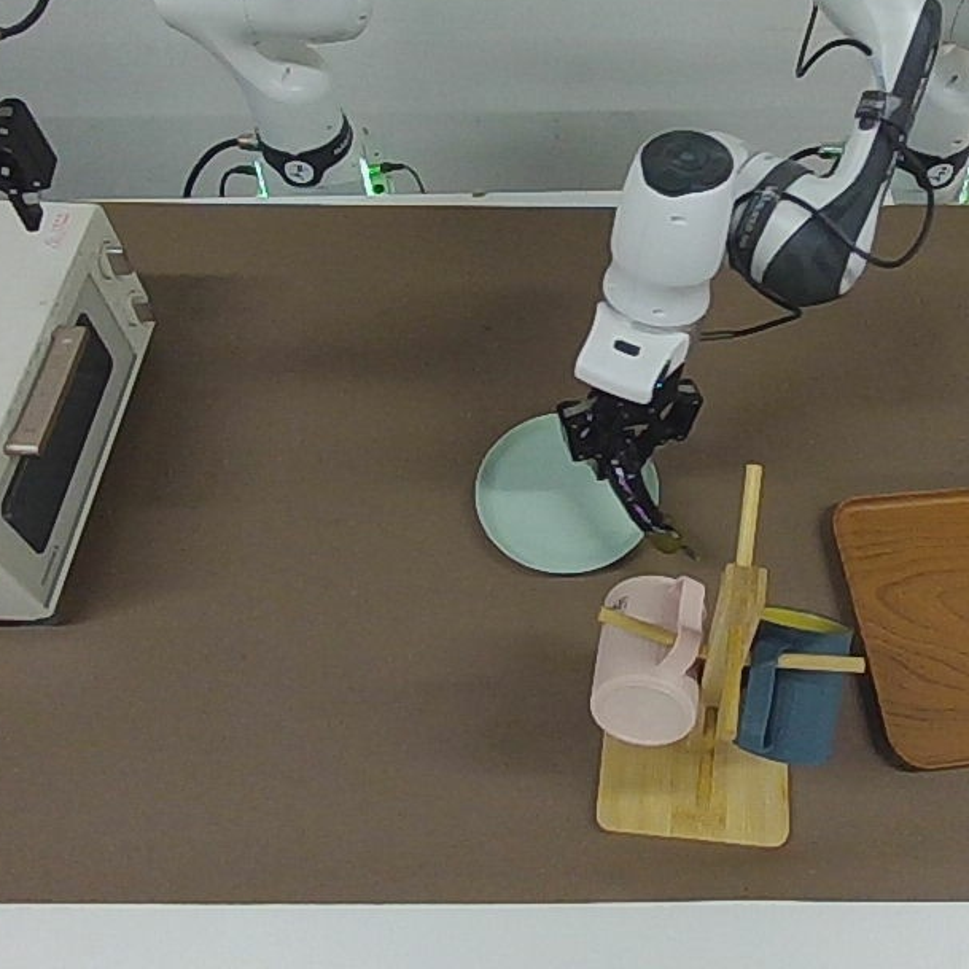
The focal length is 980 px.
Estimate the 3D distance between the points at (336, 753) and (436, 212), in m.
0.669
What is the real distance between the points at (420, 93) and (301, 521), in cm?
110.2
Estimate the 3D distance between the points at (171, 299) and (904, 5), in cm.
85.8
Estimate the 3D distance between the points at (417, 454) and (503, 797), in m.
0.361
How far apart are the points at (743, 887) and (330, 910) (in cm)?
33.0
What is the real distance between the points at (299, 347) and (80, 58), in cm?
101.9
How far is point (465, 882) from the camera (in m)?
0.790
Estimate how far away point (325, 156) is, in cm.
127.3
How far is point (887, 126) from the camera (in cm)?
75.1
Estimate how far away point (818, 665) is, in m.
0.660
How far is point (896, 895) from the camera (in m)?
0.789
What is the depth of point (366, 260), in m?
1.187
